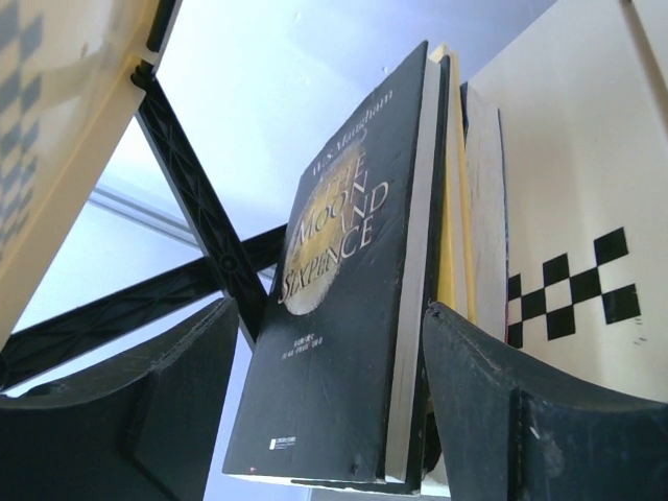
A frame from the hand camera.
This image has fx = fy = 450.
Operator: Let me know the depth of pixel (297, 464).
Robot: 0.175 metres
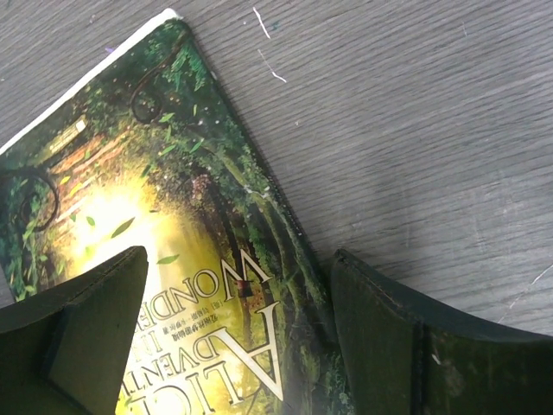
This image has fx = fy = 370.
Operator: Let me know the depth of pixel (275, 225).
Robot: 0.153 metres
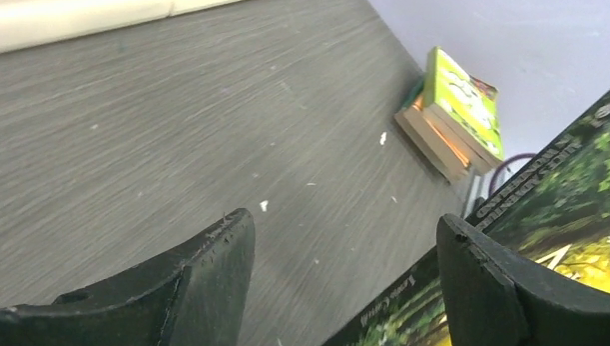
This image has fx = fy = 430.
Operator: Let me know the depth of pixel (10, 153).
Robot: 0.252 metres
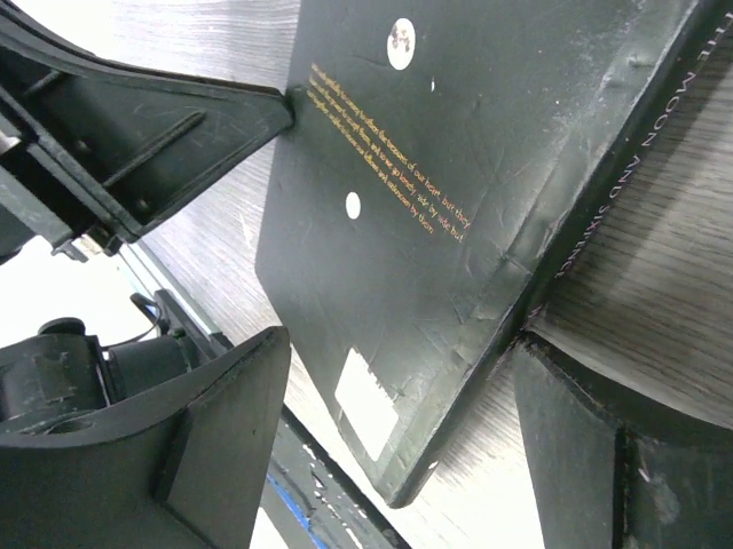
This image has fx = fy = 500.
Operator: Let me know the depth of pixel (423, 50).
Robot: 0.144 metres
